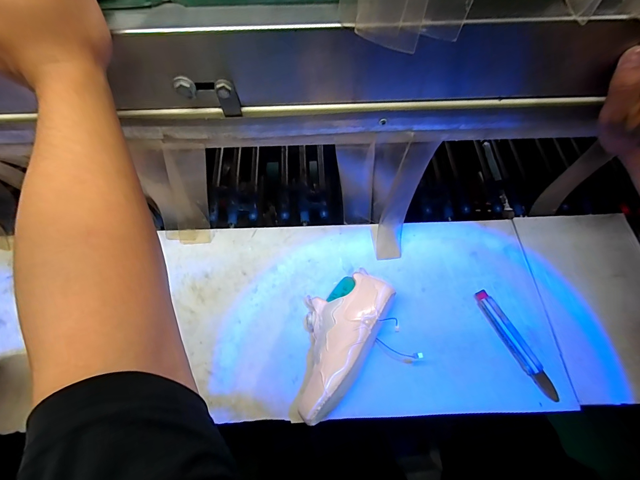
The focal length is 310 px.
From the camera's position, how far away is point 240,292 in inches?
19.43

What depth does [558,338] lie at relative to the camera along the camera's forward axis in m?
0.465

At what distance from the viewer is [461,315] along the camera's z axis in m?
0.479

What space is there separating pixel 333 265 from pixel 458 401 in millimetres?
262

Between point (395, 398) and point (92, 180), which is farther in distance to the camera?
point (395, 398)

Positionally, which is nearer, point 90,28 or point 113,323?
point 113,323

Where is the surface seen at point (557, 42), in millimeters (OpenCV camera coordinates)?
(269, -224, 350)

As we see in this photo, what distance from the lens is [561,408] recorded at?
1.388 ft

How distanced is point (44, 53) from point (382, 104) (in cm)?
28.9

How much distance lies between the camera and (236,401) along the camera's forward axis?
0.430 meters

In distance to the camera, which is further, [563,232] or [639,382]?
[563,232]

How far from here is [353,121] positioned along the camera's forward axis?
1.135 feet

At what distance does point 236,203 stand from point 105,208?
414mm

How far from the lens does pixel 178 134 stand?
1.152ft

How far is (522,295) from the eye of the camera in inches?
19.42

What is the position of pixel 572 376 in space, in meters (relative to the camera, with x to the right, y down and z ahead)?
(0.364, 0.196, 0.445)

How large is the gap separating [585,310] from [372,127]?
0.440m

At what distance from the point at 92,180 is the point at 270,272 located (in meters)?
0.323

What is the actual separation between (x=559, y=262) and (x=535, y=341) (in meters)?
0.149

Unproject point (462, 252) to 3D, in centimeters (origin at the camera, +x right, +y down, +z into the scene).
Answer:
(23.9, 2.0, 51.8)

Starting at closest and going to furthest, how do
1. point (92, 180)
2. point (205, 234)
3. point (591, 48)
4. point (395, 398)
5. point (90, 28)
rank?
point (92, 180)
point (90, 28)
point (591, 48)
point (395, 398)
point (205, 234)

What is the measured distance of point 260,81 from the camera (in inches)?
23.27

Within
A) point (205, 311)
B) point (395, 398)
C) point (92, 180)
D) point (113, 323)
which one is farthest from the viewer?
point (205, 311)
